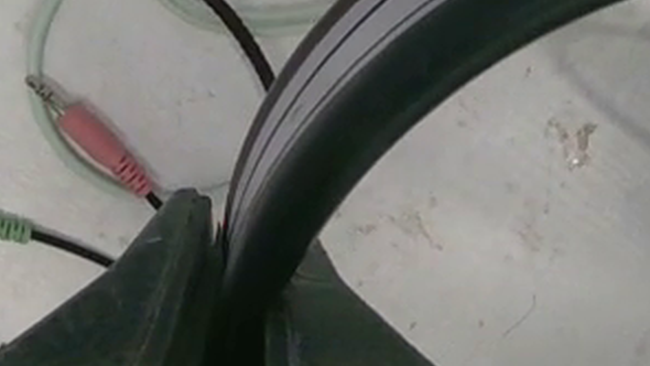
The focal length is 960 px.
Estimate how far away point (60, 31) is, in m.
0.27
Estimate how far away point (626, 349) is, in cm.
33.4
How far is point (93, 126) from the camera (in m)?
0.28
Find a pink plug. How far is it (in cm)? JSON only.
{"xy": [76, 120], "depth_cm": 27.6}
